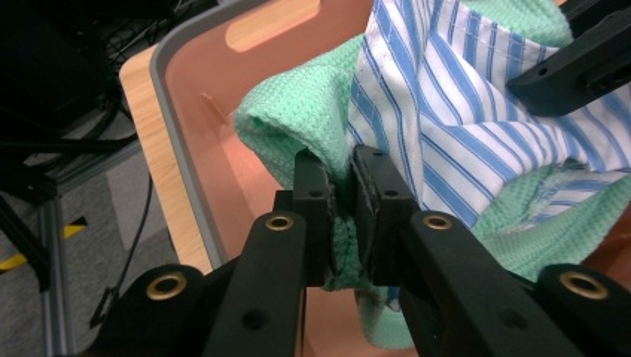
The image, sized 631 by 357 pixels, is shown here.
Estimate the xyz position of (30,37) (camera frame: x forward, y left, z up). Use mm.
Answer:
(1071, 951, 470)

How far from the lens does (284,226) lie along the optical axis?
7.4 cm

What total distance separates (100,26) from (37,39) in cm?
71.2

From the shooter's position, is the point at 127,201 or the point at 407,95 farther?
the point at 127,201

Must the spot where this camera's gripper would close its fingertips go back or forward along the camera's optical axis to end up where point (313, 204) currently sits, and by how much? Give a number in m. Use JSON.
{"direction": "back", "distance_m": 0.031}

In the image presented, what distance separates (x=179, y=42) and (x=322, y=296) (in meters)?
0.20

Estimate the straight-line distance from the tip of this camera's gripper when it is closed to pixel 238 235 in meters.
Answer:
0.10

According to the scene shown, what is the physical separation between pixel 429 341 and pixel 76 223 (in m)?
1.38

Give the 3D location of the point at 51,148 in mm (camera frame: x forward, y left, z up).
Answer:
(1098, 907, 106)

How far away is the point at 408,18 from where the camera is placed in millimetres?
101

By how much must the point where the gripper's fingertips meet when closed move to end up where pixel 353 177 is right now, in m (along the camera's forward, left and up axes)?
(-0.010, -0.002, 0.002)

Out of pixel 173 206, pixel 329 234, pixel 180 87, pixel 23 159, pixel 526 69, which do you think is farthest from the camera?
pixel 23 159

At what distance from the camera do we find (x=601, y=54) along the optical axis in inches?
3.55

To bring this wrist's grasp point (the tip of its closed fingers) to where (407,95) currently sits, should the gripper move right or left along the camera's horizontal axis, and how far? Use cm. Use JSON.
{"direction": "right", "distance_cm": 1.8}

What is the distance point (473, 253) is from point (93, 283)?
124.3 cm

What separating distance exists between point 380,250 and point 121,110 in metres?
1.57

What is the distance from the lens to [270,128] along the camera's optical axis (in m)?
0.10

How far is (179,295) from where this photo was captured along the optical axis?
2.27 inches

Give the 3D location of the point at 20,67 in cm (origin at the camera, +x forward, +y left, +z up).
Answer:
(109.3, 100.6, 37.9)

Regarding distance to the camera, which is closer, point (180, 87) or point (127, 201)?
point (180, 87)

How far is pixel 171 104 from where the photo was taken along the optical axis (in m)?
0.20

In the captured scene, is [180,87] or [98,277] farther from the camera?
[98,277]

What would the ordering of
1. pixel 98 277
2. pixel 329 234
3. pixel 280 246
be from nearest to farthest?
1. pixel 280 246
2. pixel 329 234
3. pixel 98 277

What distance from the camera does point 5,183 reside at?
1047 mm

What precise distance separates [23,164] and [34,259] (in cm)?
33.5

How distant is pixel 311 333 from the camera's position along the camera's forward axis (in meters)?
0.20

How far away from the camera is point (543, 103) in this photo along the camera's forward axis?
105 mm
